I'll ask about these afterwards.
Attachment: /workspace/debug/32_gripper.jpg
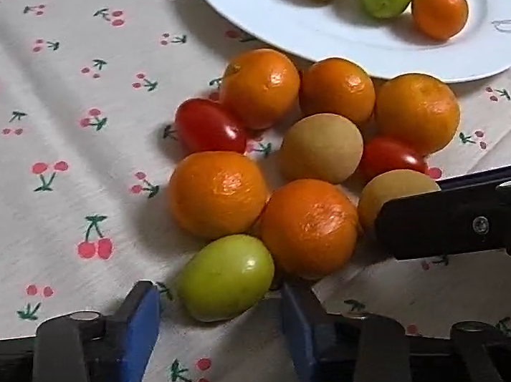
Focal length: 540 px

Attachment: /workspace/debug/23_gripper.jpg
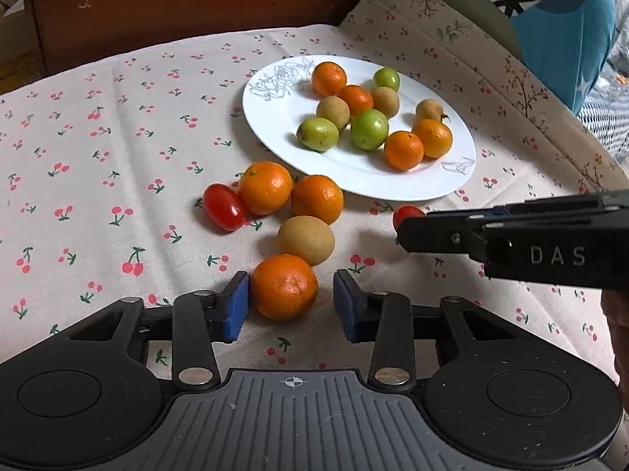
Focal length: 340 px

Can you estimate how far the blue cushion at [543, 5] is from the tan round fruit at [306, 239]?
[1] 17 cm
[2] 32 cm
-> 2
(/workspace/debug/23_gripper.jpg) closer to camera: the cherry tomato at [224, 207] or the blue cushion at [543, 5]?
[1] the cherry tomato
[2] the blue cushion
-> 1
